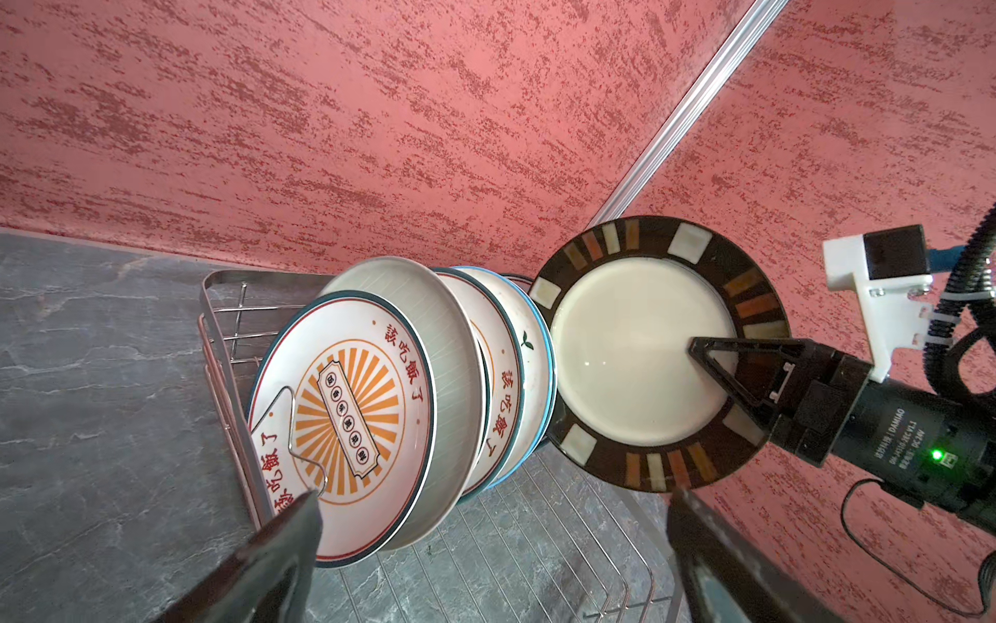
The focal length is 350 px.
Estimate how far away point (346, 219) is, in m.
0.50
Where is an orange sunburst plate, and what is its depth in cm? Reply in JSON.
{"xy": [345, 421], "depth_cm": 26.5}
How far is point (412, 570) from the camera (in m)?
0.31
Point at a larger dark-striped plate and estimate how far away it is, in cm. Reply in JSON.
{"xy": [620, 351], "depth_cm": 32.9}
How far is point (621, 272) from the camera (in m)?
0.33
